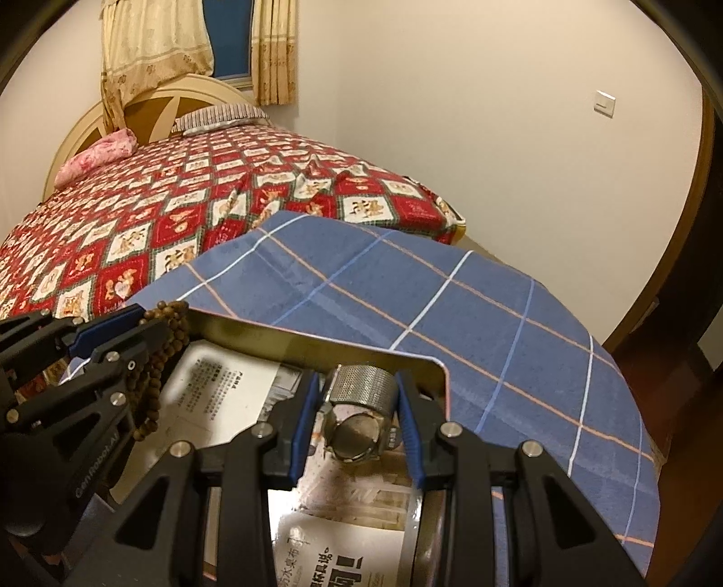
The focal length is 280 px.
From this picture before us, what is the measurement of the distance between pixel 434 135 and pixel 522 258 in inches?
33.54

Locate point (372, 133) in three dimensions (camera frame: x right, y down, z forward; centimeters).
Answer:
(14.3, -130.0, 176.6)

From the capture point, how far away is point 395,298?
0.266 meters

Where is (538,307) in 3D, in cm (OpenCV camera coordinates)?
(21.2, 0.0, 26.5)

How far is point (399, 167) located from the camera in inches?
66.44

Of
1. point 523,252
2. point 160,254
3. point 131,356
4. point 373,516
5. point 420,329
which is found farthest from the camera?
point 523,252

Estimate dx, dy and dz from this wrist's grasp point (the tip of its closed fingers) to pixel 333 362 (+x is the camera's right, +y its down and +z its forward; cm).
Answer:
(-1.4, 0.1, 5.5)

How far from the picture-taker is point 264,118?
1460 millimetres

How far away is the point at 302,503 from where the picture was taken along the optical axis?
132 millimetres

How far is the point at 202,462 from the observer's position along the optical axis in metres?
0.062

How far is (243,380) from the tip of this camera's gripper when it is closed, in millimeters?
105

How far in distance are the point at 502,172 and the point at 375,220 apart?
1092 mm

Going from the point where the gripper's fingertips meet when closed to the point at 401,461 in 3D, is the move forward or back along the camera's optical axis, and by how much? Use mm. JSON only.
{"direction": "forward", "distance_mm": 25}

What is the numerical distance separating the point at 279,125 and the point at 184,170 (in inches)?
66.13

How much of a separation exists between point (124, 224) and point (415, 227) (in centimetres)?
52.1

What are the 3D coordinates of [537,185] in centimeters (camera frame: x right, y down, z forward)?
(82.2, -54.5, 94.5)

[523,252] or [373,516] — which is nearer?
[373,516]

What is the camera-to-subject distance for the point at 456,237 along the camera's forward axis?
524mm

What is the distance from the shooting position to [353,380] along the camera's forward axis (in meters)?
0.102

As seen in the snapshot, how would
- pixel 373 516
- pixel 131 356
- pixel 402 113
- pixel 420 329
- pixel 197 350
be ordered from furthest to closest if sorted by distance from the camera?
1. pixel 402 113
2. pixel 420 329
3. pixel 197 350
4. pixel 373 516
5. pixel 131 356

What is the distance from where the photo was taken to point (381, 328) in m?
0.240

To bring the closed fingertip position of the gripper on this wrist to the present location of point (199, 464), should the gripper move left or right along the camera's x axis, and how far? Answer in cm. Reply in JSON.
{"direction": "left", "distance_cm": 4.5}

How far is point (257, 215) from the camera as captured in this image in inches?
14.81

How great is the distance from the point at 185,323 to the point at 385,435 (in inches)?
6.27

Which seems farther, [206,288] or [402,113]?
[402,113]

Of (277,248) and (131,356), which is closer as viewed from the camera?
(131,356)
